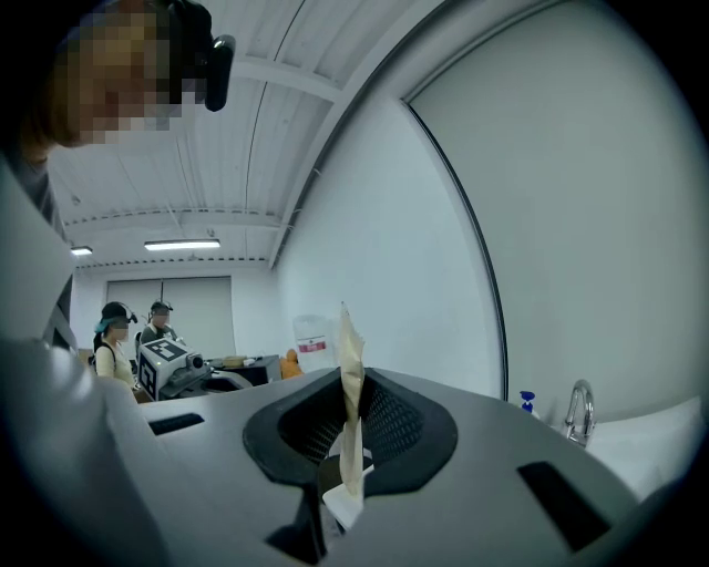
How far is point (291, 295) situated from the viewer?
233.9cm

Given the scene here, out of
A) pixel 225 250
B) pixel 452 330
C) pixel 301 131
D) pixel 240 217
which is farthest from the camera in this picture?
pixel 225 250

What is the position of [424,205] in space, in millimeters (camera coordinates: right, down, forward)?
(275, -306, 601)

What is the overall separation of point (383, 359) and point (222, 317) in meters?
3.626

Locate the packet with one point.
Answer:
(349, 342)

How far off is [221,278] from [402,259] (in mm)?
3897

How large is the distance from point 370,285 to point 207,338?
3.766 meters

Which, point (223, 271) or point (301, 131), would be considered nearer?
point (301, 131)

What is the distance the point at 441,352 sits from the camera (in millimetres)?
553

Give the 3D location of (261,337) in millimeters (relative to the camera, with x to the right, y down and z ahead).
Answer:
(-1963, 1151, 3152)

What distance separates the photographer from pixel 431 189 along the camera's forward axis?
0.570m

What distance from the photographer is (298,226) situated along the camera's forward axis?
6.633 ft

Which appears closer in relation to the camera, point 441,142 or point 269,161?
point 441,142

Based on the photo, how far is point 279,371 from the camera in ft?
3.543

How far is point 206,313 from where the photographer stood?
9.077 ft

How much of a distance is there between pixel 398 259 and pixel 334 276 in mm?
618

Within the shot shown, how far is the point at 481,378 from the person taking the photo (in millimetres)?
423

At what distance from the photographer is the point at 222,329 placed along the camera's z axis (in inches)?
112.53
